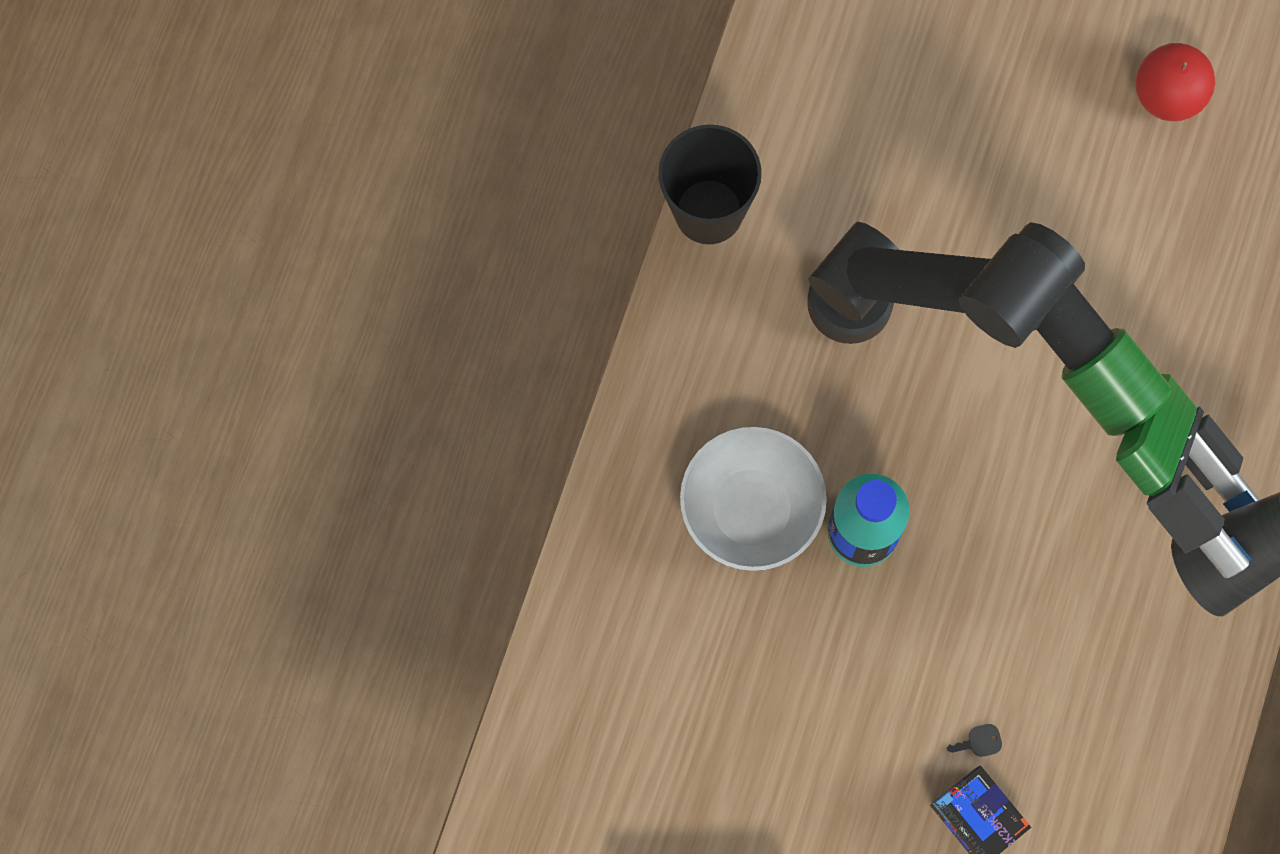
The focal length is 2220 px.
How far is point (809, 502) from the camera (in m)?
1.783
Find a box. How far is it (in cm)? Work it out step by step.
Pixel: (980, 814)
Edges: (956, 836), (1004, 796)
Apparent size = √((1004 − 956)² + (836 − 796)²) = 62 px
Physical size ≈ 4.8 cm
Depth = focal length × physical size ÷ apparent size = 2220 × 4.8 ÷ 62 = 171.9 cm
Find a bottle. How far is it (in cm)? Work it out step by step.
Pixel: (868, 520)
Edges: (835, 504), (900, 536)
Apparent size = √((900 − 835)² + (536 − 504)²) = 72 px
Physical size ≈ 5.5 cm
Depth = focal length × physical size ÷ apparent size = 2220 × 5.5 ÷ 72 = 169.6 cm
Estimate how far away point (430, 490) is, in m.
2.466
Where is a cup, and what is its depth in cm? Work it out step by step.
Pixel: (709, 181)
Edges: (680, 229), (732, 130)
Apparent size = √((732 − 680)² + (229 − 130)²) = 112 px
Physical size ≈ 9.0 cm
Depth = focal length × physical size ÷ apparent size = 2220 × 9.0 ÷ 112 = 178.4 cm
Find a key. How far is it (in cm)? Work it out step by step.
Pixel: (980, 741)
Edges: (947, 749), (999, 736)
Apparent size = √((999 − 947)² + (749 − 736)²) = 54 px
Physical size ≈ 4.3 cm
Depth = focal length × physical size ÷ apparent size = 2220 × 4.3 ÷ 54 = 176.8 cm
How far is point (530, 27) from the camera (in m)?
2.587
